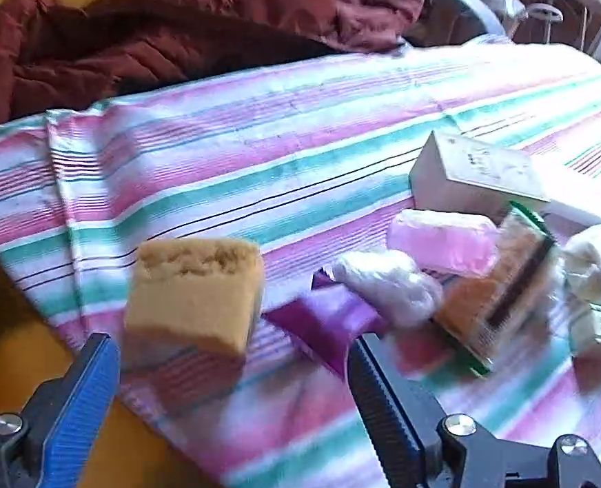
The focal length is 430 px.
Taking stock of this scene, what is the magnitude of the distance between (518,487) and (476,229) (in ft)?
0.612

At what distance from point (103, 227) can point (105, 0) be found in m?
0.315

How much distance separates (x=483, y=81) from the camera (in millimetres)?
448

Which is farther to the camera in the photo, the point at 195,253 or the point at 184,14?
the point at 184,14

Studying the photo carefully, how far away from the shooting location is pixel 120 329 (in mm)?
225

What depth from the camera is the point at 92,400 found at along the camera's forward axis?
9.0cm

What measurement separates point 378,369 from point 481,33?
720 millimetres

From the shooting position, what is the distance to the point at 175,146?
0.997 feet

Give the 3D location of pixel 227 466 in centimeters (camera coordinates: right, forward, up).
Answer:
(-3.4, 19.5, -11.5)

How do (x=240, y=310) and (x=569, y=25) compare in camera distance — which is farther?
(x=569, y=25)

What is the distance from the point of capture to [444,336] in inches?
10.22

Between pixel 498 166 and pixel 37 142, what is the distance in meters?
0.356

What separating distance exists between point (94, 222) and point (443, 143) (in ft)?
0.823

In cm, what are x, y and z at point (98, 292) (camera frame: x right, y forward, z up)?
(-11.9, 23.2, -3.0)

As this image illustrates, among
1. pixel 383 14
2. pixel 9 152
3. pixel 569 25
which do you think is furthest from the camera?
pixel 569 25

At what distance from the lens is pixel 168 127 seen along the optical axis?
31.2 cm

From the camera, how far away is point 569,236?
0.340m

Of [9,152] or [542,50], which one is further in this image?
[542,50]

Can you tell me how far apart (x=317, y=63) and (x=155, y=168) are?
0.212 meters

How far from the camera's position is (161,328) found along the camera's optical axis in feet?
0.648

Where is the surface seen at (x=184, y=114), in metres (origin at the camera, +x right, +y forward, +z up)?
(-0.093, 0.325, 0.106)

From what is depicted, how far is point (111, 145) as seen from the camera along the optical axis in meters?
0.300

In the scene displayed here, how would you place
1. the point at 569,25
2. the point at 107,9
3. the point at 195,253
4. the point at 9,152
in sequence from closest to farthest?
the point at 195,253, the point at 9,152, the point at 107,9, the point at 569,25
